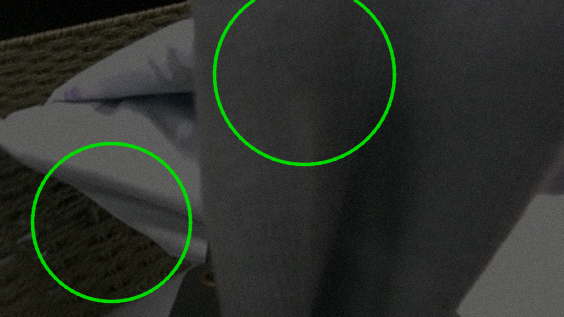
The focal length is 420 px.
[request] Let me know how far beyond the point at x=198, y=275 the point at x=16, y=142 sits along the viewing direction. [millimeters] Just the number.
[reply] 82
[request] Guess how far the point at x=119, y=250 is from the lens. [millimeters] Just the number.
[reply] 225
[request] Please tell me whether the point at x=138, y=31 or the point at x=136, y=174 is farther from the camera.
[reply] point at x=138, y=31
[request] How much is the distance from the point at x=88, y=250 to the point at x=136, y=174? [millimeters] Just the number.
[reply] 101
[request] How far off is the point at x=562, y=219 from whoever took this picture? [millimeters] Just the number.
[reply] 275
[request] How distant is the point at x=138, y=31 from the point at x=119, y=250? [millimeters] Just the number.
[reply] 284
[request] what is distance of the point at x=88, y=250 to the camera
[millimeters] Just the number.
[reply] 212
